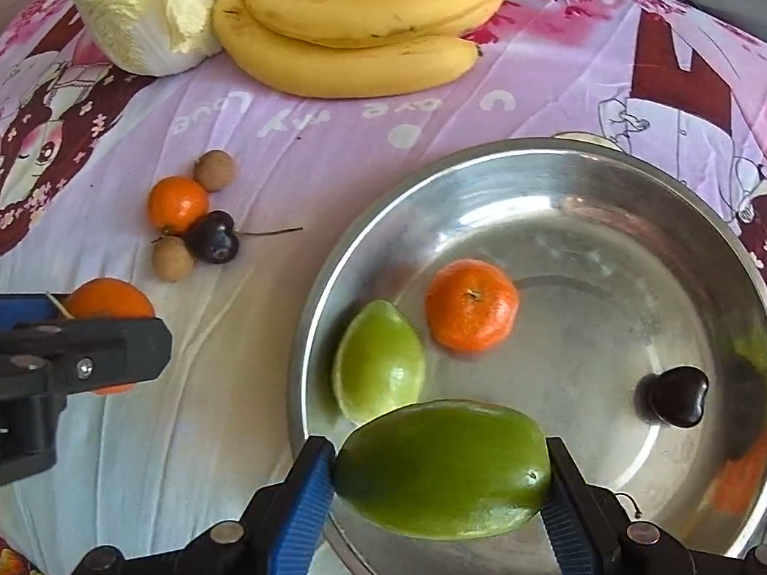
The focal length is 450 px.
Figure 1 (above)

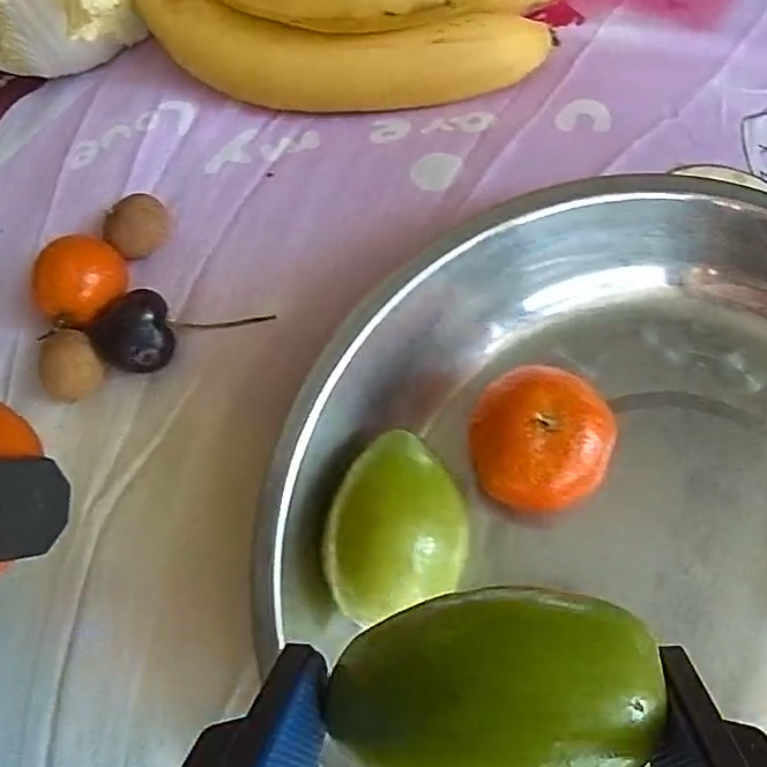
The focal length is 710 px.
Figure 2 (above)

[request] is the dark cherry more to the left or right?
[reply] left
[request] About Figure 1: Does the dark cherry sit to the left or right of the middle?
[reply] left
